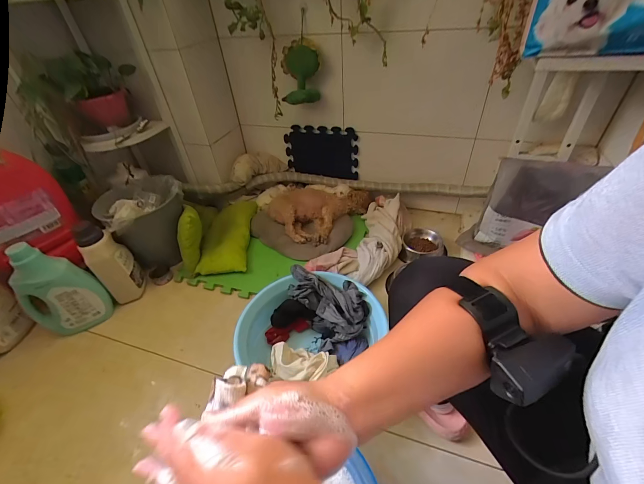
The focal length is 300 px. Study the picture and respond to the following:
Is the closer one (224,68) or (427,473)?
(427,473)

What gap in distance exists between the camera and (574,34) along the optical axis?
0.570m

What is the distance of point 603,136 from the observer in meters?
0.869

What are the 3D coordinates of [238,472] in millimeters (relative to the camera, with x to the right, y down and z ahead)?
(-54, 150, 195)

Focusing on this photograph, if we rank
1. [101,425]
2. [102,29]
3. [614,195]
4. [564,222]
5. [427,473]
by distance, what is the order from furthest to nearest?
[102,29], [101,425], [427,473], [564,222], [614,195]

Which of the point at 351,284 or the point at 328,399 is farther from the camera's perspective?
the point at 351,284

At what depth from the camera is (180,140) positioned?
1.134 metres

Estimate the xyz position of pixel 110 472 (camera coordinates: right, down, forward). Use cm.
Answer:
(-44.2, 47.9, 62.7)

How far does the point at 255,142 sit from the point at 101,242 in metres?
0.751

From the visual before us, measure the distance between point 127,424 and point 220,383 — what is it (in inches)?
24.77

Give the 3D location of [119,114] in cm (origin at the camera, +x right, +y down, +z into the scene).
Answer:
(-65.8, -41.2, 97.4)

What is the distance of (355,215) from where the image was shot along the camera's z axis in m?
1.217

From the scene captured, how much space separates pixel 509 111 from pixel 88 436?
1368 mm

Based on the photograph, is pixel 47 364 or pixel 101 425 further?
pixel 47 364

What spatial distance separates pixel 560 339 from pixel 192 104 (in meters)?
1.175

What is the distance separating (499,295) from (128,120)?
3.882ft

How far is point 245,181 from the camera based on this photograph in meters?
1.254

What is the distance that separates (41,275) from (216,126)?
0.960 metres

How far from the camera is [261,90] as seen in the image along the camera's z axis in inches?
42.58

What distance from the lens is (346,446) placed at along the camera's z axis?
22.8cm

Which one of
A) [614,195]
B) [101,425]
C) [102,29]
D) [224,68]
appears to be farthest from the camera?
[224,68]

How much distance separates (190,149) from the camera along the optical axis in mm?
1124

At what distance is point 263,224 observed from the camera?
3.790ft
